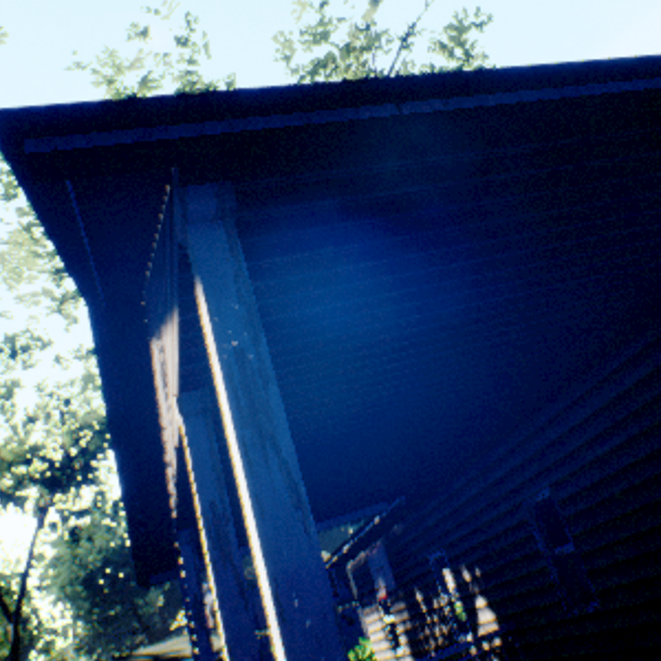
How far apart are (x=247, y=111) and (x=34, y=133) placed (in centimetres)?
73

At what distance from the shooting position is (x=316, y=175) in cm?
315

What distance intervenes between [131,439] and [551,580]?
6363mm

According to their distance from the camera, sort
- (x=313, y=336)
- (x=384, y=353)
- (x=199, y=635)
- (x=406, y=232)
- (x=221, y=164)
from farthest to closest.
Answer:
(x=199, y=635)
(x=384, y=353)
(x=313, y=336)
(x=406, y=232)
(x=221, y=164)

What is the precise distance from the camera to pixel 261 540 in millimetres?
2478

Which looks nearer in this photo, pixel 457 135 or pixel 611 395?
pixel 457 135

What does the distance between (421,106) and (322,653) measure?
195 cm

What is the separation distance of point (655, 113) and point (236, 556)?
3.69m

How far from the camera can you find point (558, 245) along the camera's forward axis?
4.80 meters

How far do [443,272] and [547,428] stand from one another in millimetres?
6138

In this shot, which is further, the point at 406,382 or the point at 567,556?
the point at 567,556

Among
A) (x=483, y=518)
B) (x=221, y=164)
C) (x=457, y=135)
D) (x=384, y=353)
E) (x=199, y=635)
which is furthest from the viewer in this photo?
(x=483, y=518)

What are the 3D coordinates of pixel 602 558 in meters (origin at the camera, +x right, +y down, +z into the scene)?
(3.53, 2.86, 9.53)

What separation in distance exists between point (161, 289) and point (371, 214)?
1995 mm

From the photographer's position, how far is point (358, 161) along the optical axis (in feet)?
10.3

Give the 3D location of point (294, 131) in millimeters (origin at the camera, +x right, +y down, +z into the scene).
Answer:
(-138, -764, 2607)

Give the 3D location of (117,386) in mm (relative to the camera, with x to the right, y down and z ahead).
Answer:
(-2559, 609, 8993)

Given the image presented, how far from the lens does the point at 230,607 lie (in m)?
4.75

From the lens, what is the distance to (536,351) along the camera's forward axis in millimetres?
7216

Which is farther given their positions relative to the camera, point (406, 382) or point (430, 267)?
point (406, 382)

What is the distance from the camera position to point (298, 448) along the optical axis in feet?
25.4

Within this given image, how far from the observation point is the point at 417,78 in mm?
2677

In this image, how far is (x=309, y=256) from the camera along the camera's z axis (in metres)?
3.87
